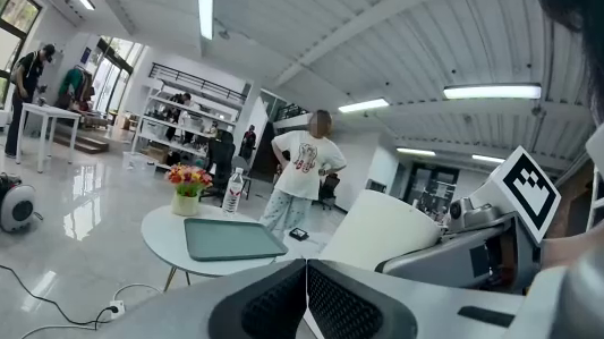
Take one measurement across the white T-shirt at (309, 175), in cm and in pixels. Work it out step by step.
Real span ~ 60.9 cm
Endpoints: (309, 134), (309, 198)
Span in pixels = 198 - 134 = 64 px
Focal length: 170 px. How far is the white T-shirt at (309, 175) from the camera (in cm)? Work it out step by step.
Depth = focal length * real span / span in pixels = 170 * 60.9 / 64 = 161.8 cm
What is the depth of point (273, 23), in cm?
200.0
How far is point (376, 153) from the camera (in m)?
4.865
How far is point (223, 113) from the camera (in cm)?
352.3
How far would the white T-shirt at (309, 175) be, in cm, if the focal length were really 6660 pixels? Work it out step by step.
Depth = focal length * real span / span in pixels = 6660 * 60.9 / 64 = 6337.4 cm
